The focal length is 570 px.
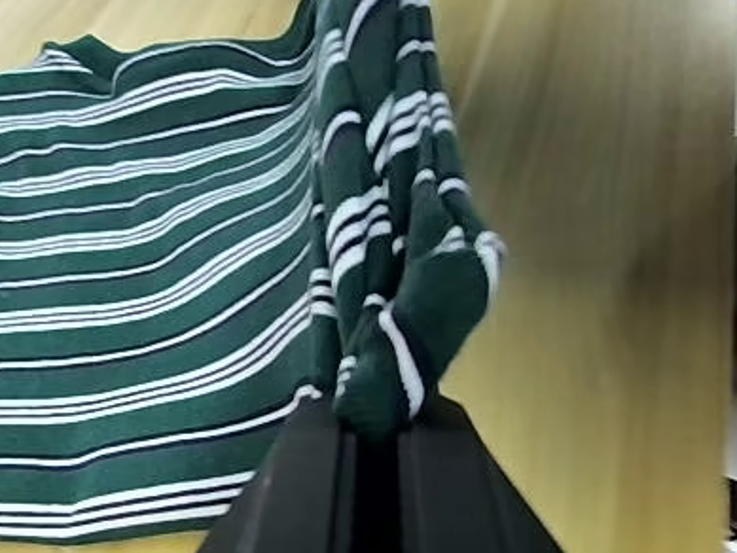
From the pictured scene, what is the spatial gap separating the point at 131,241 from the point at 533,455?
0.170m

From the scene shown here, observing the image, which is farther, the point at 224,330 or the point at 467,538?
the point at 224,330

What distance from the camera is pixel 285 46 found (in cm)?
28.3

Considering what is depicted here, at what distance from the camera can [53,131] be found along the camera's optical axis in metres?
0.276

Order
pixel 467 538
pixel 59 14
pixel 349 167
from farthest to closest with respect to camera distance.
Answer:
pixel 59 14 → pixel 349 167 → pixel 467 538

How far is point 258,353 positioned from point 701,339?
0.138m

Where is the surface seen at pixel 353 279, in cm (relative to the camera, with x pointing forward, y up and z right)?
(9.2, -0.1, -0.2)

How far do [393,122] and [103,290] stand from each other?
0.156 meters

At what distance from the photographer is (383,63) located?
0.113 metres

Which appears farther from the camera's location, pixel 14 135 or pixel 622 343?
pixel 14 135

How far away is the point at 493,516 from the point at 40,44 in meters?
0.370

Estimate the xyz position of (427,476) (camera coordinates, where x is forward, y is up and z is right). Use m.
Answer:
(0.064, -0.023, 0.007)

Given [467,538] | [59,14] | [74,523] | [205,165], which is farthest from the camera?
[59,14]

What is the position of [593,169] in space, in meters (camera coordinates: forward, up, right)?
(0.223, 0.039, 0.084)

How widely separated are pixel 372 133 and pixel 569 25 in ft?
0.693

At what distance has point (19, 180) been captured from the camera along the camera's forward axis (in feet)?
0.861

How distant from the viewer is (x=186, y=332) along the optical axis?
0.646 ft

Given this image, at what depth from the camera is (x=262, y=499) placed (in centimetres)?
6.2

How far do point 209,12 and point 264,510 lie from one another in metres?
0.324

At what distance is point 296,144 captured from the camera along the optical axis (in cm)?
24.3

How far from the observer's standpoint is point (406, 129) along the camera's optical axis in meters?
0.101

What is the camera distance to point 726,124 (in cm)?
22.9

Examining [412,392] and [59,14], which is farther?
[59,14]
